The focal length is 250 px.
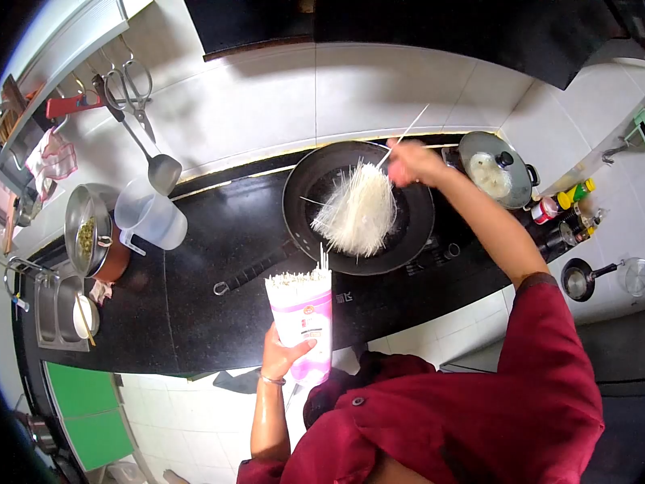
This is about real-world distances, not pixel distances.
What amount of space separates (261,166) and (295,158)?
10.8 cm

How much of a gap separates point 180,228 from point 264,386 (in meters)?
0.536

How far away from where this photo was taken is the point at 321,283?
35.3 cm

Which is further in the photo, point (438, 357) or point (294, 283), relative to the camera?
point (438, 357)

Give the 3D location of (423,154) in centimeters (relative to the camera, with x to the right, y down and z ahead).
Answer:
(16.2, -14.1, 36.0)

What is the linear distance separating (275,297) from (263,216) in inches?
17.15

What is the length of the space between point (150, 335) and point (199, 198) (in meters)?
0.467

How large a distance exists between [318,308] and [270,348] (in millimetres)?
111

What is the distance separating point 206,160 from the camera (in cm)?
64.8

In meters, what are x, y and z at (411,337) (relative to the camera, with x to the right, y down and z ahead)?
(0.515, 0.567, 1.316)

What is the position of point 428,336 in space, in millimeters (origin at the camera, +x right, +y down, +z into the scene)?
(606, 561, 1280)

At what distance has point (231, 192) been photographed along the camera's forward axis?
75.0 cm

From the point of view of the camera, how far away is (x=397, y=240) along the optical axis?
580 millimetres

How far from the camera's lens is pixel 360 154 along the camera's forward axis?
0.628 metres

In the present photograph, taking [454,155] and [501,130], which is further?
[501,130]

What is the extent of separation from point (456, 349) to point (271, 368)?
1.284 m

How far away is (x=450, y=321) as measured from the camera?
1.264m

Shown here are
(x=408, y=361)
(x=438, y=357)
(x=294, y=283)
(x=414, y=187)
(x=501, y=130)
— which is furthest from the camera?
(x=438, y=357)

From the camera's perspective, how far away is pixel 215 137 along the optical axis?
57.0 cm

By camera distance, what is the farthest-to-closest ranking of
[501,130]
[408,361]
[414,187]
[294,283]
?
[501,130] → [414,187] → [408,361] → [294,283]

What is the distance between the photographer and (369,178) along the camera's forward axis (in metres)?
0.643

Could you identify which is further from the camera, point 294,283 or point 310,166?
point 310,166

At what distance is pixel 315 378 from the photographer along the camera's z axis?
0.424 meters
